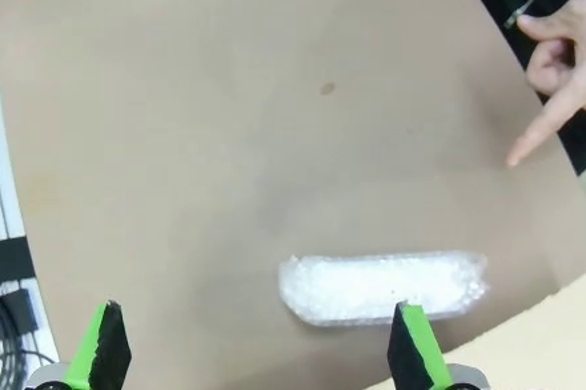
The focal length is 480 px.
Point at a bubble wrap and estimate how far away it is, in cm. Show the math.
Location: (333, 292)
Edge pixels: (382, 256), (384, 322)
Size in pixels = sqrt((384 - 382)**2 + (322 - 256)**2) = 66 px
True size ~ 5.3 cm
Distance = focal length * true size / size in pixels = 480 * 5.3 / 66 = 38.5 cm
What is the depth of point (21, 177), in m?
0.503
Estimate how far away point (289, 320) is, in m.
0.442
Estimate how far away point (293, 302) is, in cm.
37.5
